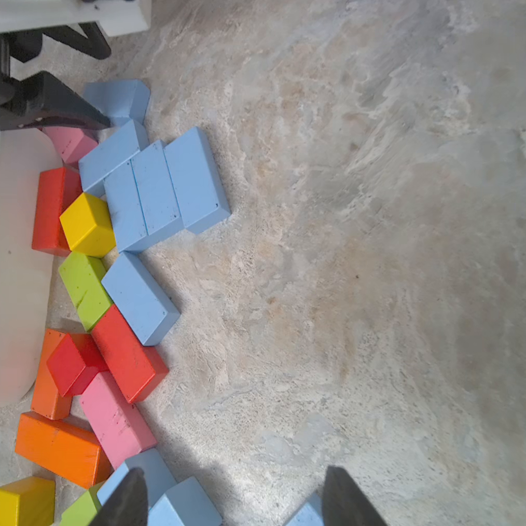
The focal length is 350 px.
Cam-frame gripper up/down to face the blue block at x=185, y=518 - Down
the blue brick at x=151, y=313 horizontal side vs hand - Left
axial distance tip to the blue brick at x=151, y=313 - 5.5 in
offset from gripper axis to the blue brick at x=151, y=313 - 2.3 in to the left, then 1.3 in down
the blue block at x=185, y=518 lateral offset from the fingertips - 1.1 in to the left
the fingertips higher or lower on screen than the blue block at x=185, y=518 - Higher
